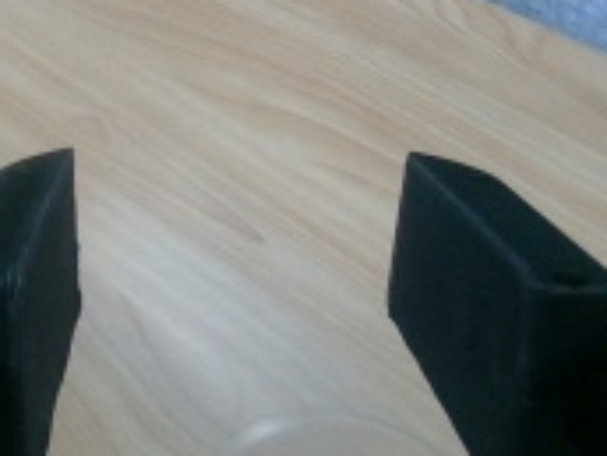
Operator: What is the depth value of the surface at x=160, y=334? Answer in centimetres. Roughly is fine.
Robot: It's roughly 30 centimetres from the lens.
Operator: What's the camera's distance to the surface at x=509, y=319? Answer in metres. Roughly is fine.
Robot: It's 0.08 metres away.
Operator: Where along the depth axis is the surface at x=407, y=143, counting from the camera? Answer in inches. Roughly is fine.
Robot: Depth: 14 inches.
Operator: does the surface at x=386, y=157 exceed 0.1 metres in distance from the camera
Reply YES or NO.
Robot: YES
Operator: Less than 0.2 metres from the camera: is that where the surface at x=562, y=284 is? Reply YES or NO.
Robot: YES
